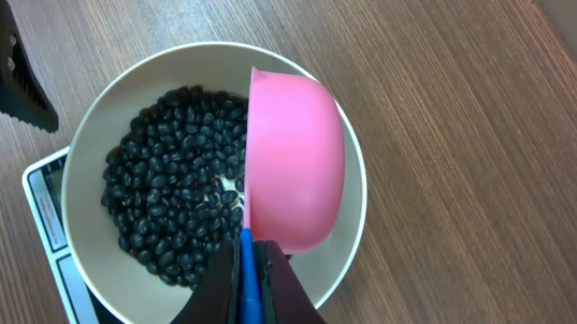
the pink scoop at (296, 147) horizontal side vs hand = right
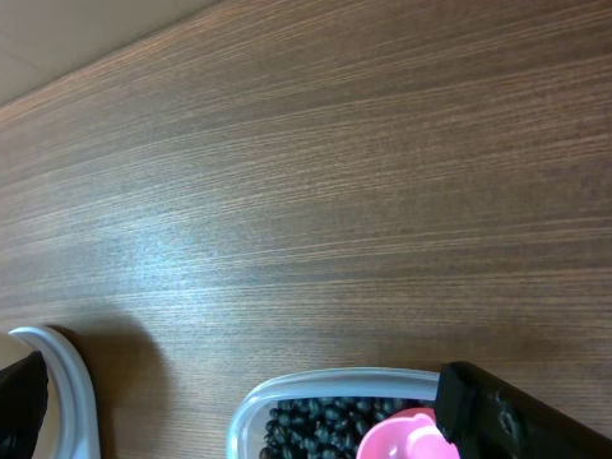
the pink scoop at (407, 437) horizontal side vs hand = right
